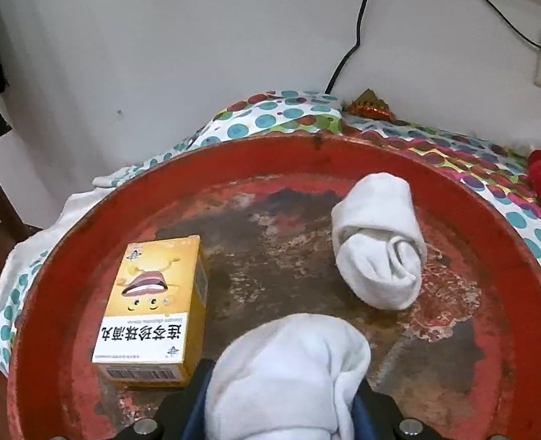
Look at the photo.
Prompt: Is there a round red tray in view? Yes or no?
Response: yes

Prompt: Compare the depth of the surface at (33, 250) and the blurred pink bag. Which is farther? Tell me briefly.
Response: There isn't a blurred pink bag in this view.

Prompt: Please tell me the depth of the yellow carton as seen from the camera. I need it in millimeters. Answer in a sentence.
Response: The yellow carton appears at a camera distance of 144 millimeters.

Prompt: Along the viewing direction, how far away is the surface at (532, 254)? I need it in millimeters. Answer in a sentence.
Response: The picture puts the surface at (532, 254) at a depth of 146 millimeters.

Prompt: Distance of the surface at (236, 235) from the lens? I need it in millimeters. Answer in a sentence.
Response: The picture puts the surface at (236, 235) at a depth of 230 millimeters.

